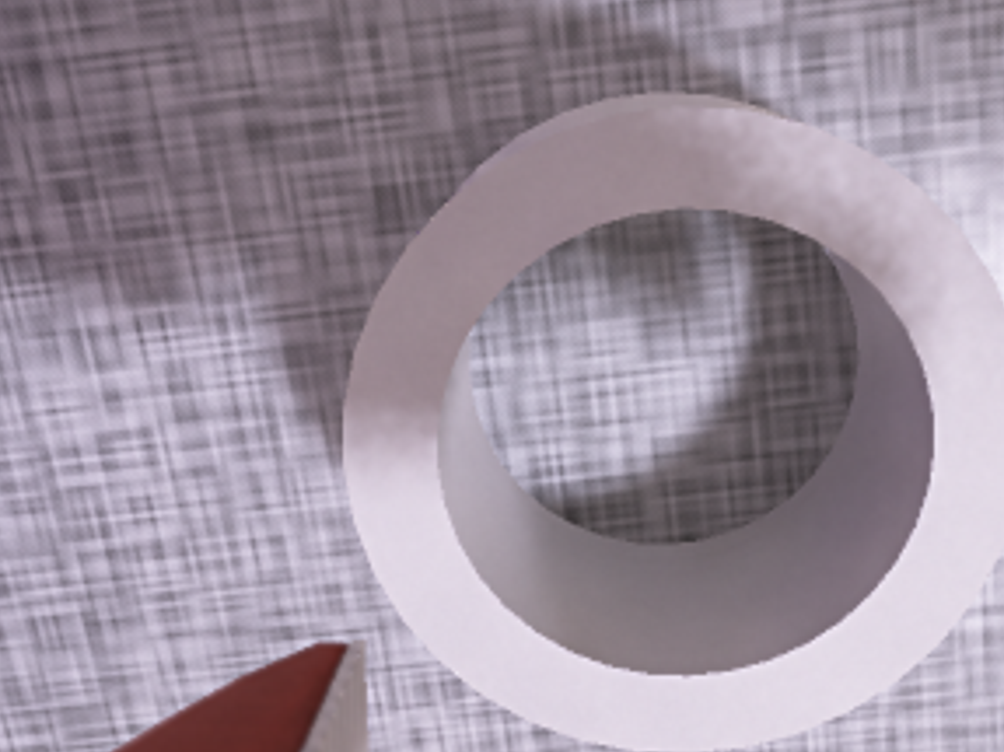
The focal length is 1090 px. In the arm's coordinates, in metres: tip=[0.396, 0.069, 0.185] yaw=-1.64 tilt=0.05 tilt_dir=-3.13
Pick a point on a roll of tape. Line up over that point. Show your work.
Roll of tape: at (760, 585)
Going straight down, the gripper lands at: (687, 415)
Error right in the image ≈ 0.012 m
Error up in the image ≈ -0.024 m
Image right, in the arm's axes = (cos(yaw), sin(yaw)) = (cos(-1.64), sin(-1.64)) = (-0.069, -0.998)
Image up, in the arm's axes = (-sin(yaw), cos(yaw)) = (0.998, -0.069)
Move = error right × image right + error up × image up = 0.012 × (-0.069, -0.998) + (-0.024) × (0.998, -0.069) = (-0.025, -0.010) m
Target = tip + move = (0.396, 0.069) + (-0.025, -0.010) = (0.371, 0.059) m
Distance to move = √((-0.025)² + (-0.010)²) = 0.027 m
Lined up already (within 0.02 m)? 0.027 ≥ 0.02, so no
